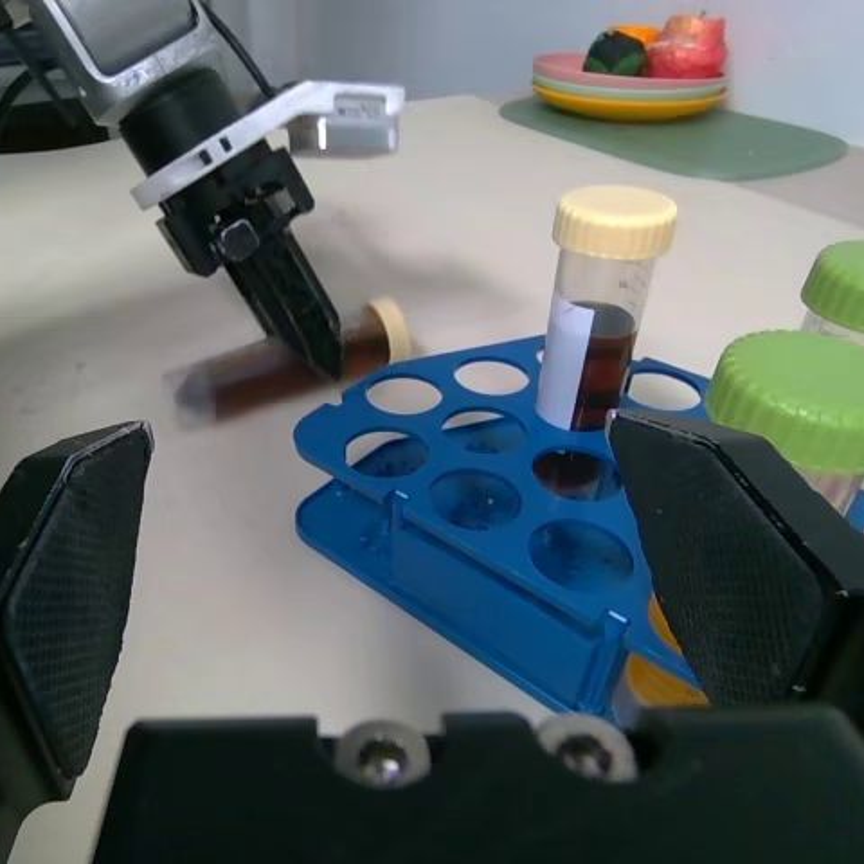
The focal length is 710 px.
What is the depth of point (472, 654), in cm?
21.5
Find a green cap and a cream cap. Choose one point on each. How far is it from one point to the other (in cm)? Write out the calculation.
Green cap: at (857, 279), depth ≈ 16.6 cm
Cream cap: at (625, 224), depth ≈ 19.3 cm
Offset across the image ≈ 4.8 cm
Depth offset = 19.3 - 16.6 = 2.7 cm
Distance = √(offset across the image² + depth offset²) = √(4.8² + 2.7²) = 5.5 cm
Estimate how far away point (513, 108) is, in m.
0.778
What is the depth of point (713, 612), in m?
0.078
